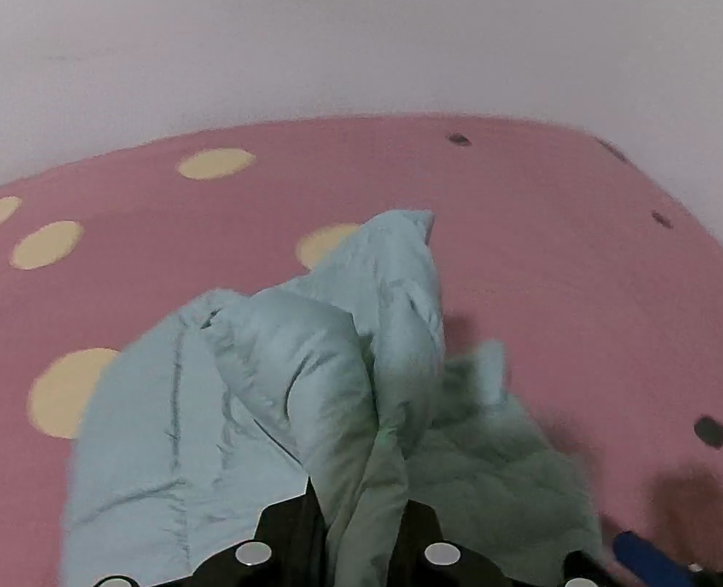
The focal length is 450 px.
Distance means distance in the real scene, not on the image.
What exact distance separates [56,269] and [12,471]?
265 millimetres

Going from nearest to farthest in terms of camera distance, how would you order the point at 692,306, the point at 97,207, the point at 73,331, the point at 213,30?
the point at 73,331 → the point at 692,306 → the point at 97,207 → the point at 213,30

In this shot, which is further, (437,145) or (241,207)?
(437,145)

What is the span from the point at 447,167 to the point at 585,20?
1.562ft

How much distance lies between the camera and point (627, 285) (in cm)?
45.2

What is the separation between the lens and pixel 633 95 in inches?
30.13

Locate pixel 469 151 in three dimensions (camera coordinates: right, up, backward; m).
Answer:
(0.168, 0.229, -0.675)

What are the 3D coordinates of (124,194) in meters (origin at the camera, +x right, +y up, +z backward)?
(-0.328, 0.150, -0.562)

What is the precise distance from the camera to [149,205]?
1.763ft

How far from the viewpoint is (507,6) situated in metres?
0.653

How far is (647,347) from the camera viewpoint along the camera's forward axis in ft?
1.248

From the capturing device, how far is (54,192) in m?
0.585

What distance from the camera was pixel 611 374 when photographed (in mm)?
353

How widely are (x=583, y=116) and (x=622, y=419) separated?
735 millimetres

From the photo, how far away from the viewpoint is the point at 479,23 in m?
0.671

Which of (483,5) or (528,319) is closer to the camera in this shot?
(528,319)

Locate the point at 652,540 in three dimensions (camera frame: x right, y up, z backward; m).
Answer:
(0.214, -0.167, -0.238)

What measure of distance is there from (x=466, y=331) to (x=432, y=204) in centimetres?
21.2

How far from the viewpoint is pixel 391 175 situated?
0.593 meters

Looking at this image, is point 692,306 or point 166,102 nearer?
point 692,306

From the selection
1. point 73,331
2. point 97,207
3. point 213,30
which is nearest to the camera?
point 73,331

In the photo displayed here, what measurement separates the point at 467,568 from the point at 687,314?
0.509m

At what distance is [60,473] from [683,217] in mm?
894
